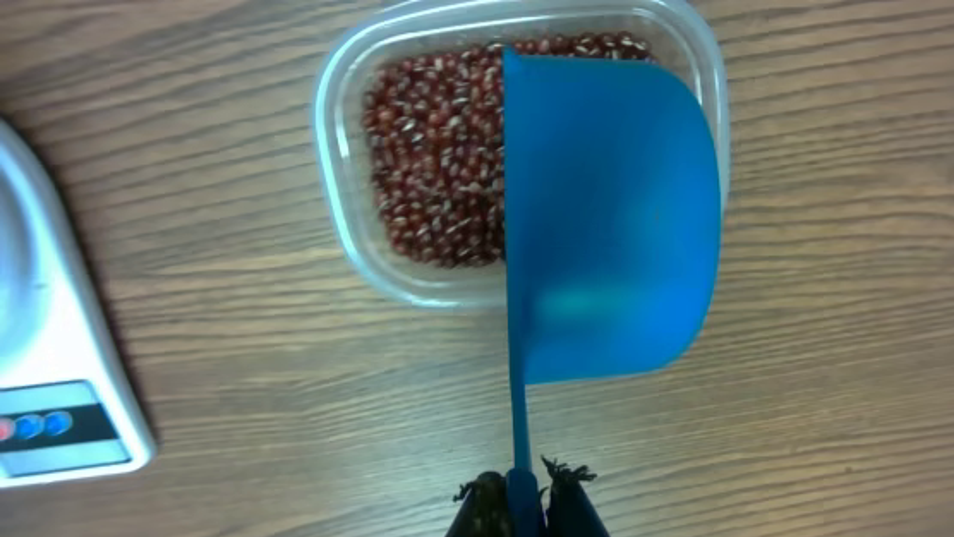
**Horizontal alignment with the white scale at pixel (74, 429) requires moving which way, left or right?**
left

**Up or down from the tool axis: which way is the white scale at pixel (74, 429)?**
down

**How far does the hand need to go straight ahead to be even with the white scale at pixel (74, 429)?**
16.5cm

